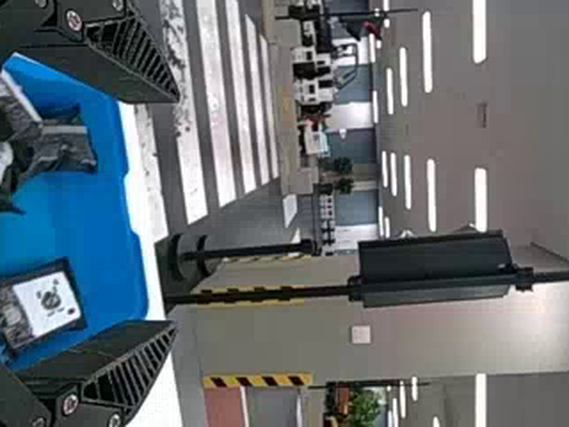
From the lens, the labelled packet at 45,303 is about 0.422 meters away.
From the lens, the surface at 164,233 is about 2.446 meters away.
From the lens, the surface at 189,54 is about 3.026 meters away.
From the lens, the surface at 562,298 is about 2.364 meters away.
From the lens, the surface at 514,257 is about 2.813 meters away.
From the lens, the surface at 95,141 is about 0.508 meters away.
